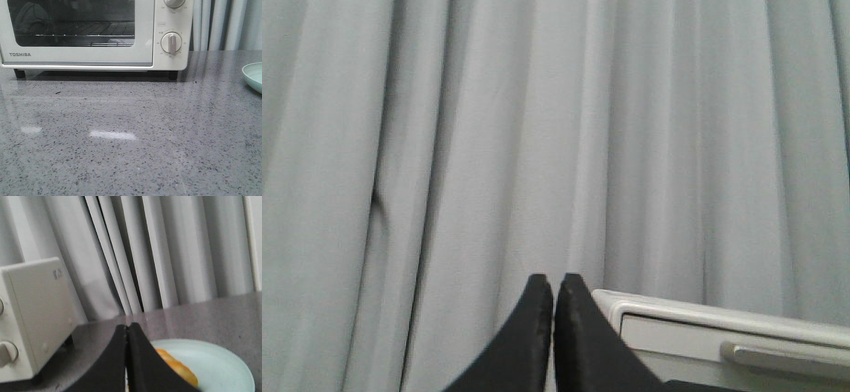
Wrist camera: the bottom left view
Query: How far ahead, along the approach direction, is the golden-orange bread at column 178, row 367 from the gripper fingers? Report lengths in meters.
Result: Roughly 0.104 m ahead of the tips.
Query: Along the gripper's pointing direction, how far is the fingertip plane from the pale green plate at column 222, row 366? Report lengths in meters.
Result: Close to 0.136 m.
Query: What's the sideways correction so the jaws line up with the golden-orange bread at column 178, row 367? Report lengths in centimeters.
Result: It comes to 5.7 cm to the right.
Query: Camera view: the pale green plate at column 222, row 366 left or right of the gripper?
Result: My answer: right.
